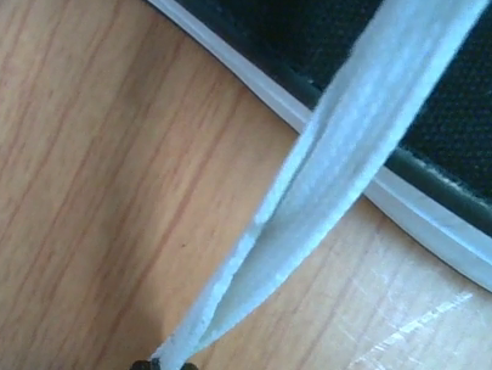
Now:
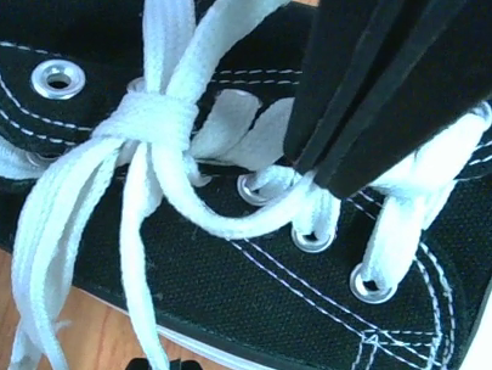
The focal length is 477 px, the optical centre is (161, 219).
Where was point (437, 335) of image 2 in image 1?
out of view
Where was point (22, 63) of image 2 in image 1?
out of view
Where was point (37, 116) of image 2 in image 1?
out of view
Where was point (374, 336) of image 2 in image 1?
out of view
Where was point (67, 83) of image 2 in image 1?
out of view
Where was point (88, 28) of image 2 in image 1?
out of view
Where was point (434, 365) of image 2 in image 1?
out of view
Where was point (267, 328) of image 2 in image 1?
out of view
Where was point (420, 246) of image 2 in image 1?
out of view
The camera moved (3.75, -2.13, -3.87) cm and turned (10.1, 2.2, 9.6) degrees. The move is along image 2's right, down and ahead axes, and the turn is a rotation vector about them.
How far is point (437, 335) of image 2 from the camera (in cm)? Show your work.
Same point in image 1: out of view, so can't triangulate
Depth: about 10.1 cm
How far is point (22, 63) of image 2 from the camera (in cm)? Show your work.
Same point in image 1: out of view, so can't triangulate
Depth: about 8.7 cm
